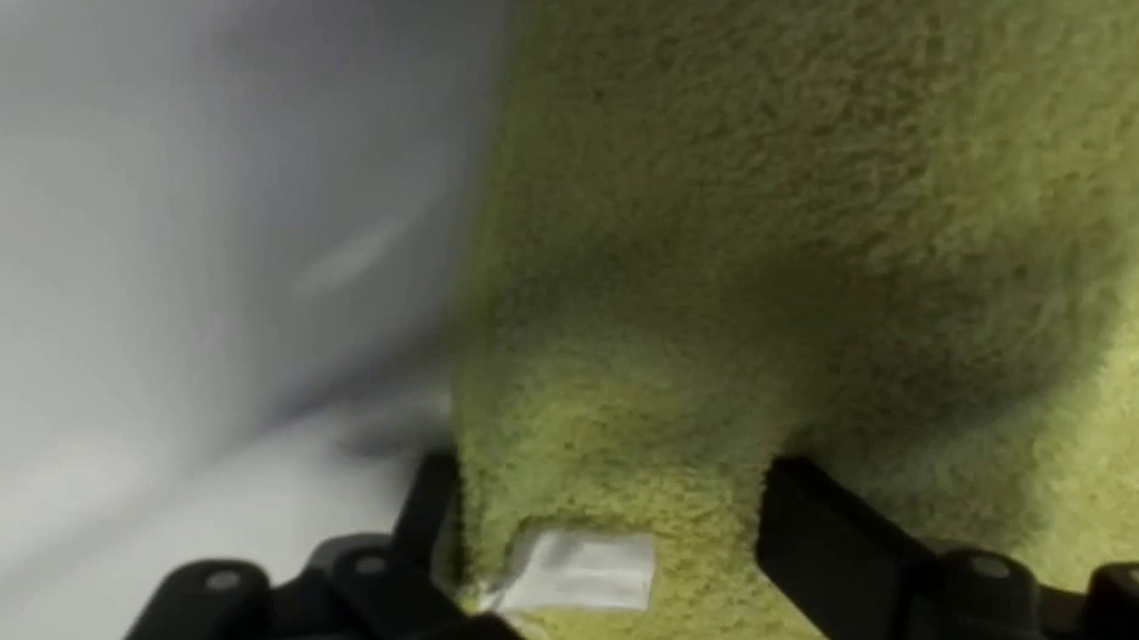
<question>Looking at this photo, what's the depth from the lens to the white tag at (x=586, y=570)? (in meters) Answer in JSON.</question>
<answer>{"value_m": 0.153}</answer>
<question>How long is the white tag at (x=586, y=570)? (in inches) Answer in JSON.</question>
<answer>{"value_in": 1.0}</answer>
